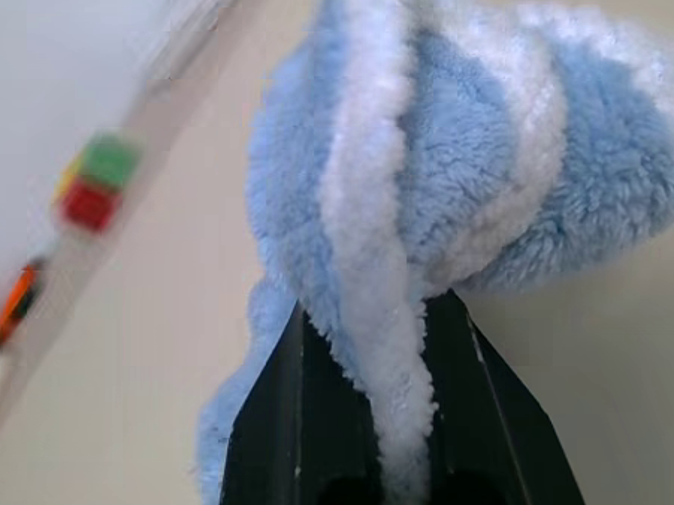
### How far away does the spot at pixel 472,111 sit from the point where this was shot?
6.7 centimetres

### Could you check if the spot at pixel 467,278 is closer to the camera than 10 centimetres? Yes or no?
Yes

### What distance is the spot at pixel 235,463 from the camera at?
5.9 centimetres

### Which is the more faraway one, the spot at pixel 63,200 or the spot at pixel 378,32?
The spot at pixel 63,200

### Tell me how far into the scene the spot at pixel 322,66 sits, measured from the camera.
6.7 centimetres

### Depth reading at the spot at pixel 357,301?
6.1 centimetres

